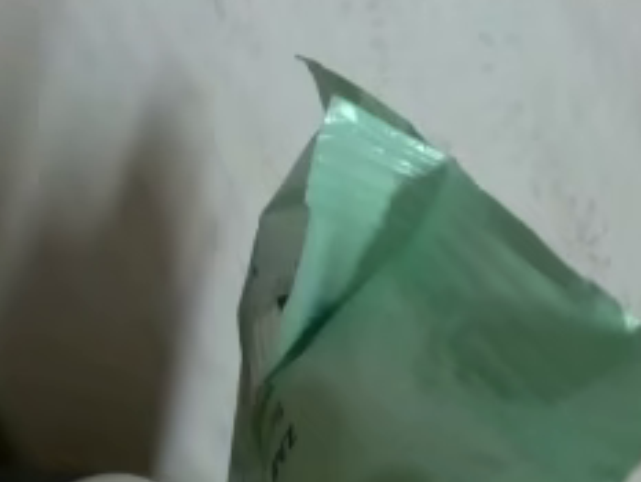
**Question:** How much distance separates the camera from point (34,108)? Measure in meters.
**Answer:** 0.197 meters

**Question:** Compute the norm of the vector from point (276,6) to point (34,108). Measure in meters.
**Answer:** 0.061 meters

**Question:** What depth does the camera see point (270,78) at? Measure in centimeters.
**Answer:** 17.7 centimeters

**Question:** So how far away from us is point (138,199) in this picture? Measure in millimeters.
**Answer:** 199 millimeters

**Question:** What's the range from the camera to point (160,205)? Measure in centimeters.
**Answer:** 19.7 centimeters

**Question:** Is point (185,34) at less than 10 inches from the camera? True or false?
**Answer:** true

